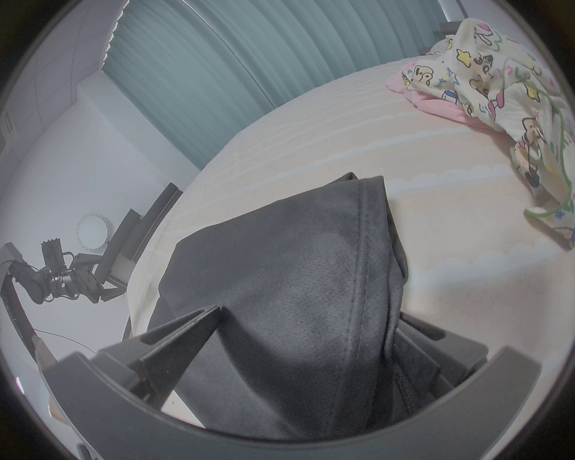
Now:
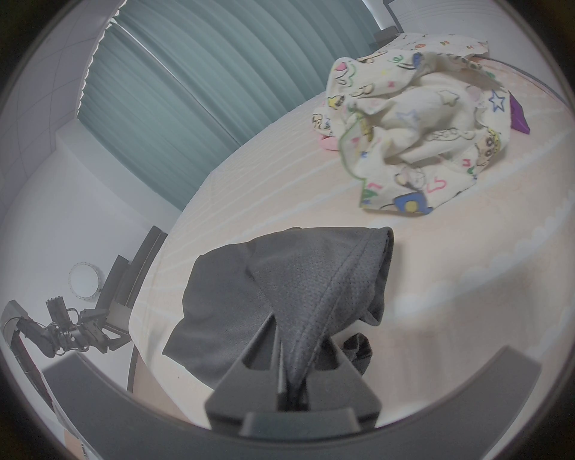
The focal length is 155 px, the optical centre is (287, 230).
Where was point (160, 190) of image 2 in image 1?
[182, 147]
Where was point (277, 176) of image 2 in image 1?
[352, 131]
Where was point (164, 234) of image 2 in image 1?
[180, 192]
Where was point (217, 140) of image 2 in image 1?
[251, 100]
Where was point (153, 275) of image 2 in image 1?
[159, 236]
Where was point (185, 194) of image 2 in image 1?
[208, 154]
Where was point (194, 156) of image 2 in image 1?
[222, 114]
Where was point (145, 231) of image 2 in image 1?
[162, 187]
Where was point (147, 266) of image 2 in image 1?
[158, 222]
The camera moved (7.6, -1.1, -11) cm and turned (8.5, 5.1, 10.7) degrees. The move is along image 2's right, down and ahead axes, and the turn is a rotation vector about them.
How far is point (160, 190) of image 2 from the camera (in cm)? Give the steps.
Match in image 1: (182, 147)
Lens distortion: too large to triangulate
Depth ≈ 195.4 cm
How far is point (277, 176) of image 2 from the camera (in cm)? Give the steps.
Match in image 1: (352, 131)
Lens distortion: too large to triangulate
Depth ≈ 33.7 cm
